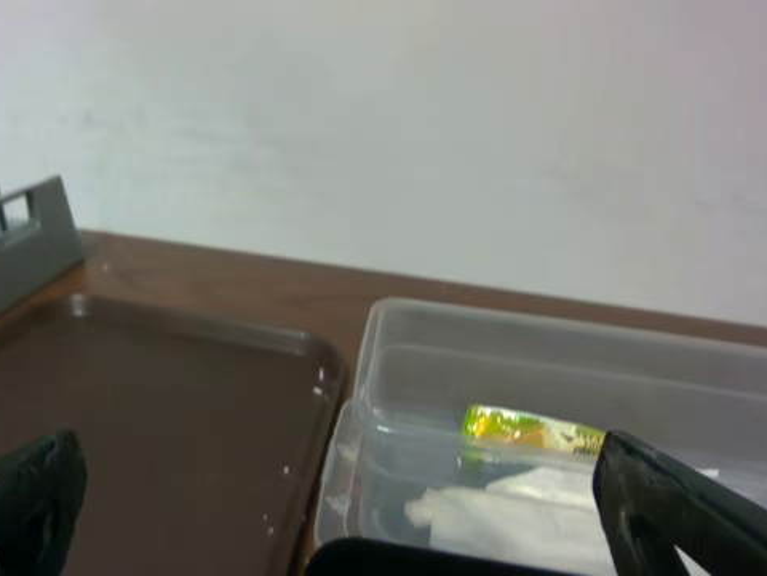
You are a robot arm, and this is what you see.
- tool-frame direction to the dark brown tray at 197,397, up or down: Down.
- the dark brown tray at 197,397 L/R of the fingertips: Left.
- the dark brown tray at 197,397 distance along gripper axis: 254 mm.
